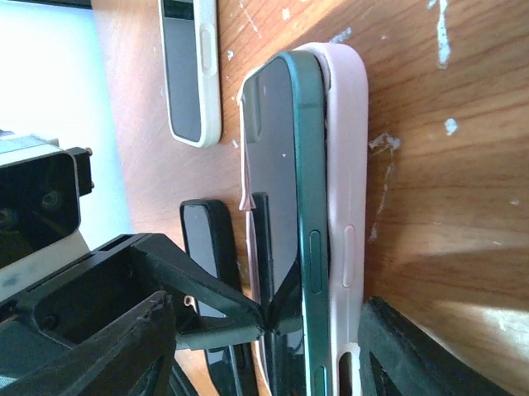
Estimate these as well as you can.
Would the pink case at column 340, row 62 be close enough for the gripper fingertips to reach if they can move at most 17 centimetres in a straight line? Yes.
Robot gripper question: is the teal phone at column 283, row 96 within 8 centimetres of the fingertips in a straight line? Yes.
